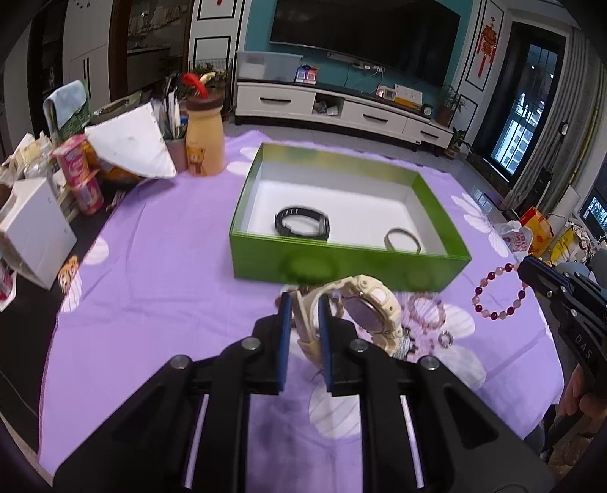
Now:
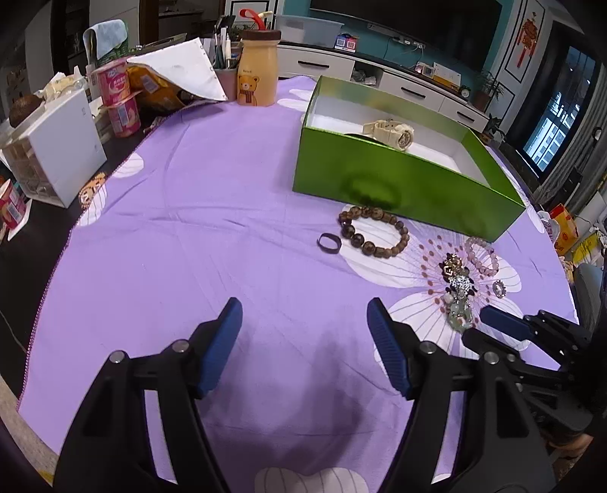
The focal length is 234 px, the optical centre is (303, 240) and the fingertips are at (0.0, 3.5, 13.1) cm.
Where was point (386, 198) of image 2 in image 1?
[322, 273]
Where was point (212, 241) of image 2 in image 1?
[171, 331]
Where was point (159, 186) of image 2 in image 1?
[123, 276]
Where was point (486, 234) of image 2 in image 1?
[434, 285]
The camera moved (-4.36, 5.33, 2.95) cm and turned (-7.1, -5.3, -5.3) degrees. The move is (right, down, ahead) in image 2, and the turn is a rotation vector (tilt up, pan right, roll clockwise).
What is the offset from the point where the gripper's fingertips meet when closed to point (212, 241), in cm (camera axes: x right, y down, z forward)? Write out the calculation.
In image 1: (171, 331)
Lens distortion: too large to triangulate
Estimated depth ≈ 18.1 cm
Right of the camera ≈ -7.5 cm
Down from the camera ≈ 0.1 cm
From the fingertips = (right, down, depth) - fingertips = (-7.5, 0.1, 18.1) - (0.0, 3.5, 13.1) = (-7.5, -3.4, 5.0) cm
If I closed now, would that point be between the fingertips? no
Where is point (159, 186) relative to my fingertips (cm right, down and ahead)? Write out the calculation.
In image 1: (123, 276)
Lens distortion: too large to triangulate
Estimated depth ≈ 20.7 cm
Right of the camera ≈ -15.1 cm
Down from the camera ≈ -5.7 cm
From the fingertips = (right, down, depth) - fingertips = (-15.1, -5.7, 20.7) - (0.0, 3.5, 13.1) = (-15.1, -9.2, 7.6) cm
If I closed now, would that point be between the fingertips? no
